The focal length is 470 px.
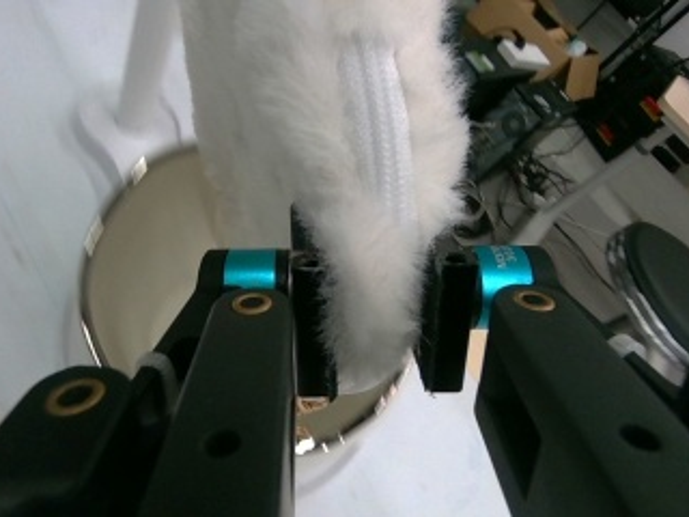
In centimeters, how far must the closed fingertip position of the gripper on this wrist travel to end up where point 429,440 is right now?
19.9

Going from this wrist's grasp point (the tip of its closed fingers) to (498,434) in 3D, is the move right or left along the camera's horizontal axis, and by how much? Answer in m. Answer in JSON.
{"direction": "right", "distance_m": 0.020}

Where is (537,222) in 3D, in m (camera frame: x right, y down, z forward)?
(0.680, -0.126, 1.677)

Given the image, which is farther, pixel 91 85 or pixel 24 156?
pixel 91 85

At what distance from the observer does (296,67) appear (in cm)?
9.3

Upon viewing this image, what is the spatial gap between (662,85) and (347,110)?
2.71 m

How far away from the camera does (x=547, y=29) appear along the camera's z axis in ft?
7.12

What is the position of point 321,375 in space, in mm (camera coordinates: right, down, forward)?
(-5, 24, 96)

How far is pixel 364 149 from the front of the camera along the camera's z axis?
0.307 ft

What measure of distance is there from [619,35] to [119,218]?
9.579ft

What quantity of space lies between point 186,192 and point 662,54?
8.866 feet

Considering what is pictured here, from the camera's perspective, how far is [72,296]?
0.701 feet

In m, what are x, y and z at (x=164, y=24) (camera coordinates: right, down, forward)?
(-0.087, -0.112, 0.221)

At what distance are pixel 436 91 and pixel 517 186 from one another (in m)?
1.92

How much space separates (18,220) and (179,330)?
198 millimetres

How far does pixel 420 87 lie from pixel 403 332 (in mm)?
50

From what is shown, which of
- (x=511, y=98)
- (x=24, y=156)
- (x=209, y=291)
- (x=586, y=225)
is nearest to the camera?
(x=209, y=291)

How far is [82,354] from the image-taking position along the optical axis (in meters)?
0.20

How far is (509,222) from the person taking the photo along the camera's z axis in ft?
5.70

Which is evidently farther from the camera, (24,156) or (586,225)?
(586,225)

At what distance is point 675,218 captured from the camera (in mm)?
1628

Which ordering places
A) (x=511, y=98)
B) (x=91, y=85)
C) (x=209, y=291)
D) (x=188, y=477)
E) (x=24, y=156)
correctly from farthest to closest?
1. (x=511, y=98)
2. (x=91, y=85)
3. (x=24, y=156)
4. (x=209, y=291)
5. (x=188, y=477)

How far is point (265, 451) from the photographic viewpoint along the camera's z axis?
49 mm

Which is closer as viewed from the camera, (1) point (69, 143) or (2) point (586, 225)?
(1) point (69, 143)

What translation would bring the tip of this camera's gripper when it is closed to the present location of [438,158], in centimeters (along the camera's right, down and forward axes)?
(1.4, -2.7, -1.6)

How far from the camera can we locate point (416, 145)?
3.75 inches

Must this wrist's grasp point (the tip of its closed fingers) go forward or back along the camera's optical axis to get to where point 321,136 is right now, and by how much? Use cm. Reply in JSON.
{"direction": "back", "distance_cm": 1.8}
